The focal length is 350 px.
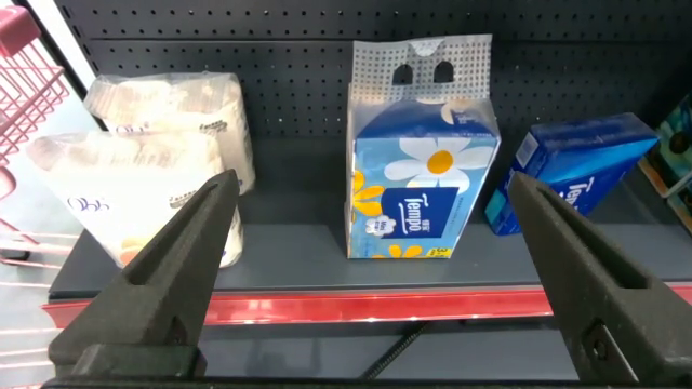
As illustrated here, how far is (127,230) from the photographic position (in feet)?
1.25

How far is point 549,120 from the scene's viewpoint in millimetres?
614

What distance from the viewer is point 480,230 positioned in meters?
0.50

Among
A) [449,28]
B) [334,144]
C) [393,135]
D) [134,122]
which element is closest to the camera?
[393,135]

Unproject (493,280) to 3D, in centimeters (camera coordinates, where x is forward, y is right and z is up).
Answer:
(44.5, 18.8, -10.8)

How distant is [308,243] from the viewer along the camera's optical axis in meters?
0.48

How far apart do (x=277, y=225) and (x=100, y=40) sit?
0.36 meters

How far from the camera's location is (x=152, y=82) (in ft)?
1.45

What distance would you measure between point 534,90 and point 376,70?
14.91 inches

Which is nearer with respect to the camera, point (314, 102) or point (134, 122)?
point (134, 122)

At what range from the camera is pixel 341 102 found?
1.900 feet

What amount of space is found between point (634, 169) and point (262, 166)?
0.62 meters

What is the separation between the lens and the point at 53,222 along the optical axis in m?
0.94

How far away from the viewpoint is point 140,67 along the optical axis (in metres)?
0.53

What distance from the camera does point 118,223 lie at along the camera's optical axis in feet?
1.22

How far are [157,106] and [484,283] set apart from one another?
1.484 ft

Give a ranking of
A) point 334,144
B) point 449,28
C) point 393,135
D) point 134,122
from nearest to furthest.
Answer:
1. point 393,135
2. point 134,122
3. point 449,28
4. point 334,144

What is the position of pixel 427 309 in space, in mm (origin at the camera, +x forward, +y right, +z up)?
(442, 105, -143)

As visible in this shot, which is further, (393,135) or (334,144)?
(334,144)

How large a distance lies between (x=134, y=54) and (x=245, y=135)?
8.27 inches

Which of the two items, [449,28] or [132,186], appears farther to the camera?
[449,28]

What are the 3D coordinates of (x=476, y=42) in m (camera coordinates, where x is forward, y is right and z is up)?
(0.319, 0.120, 0.137)

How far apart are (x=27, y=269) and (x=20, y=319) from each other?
116mm
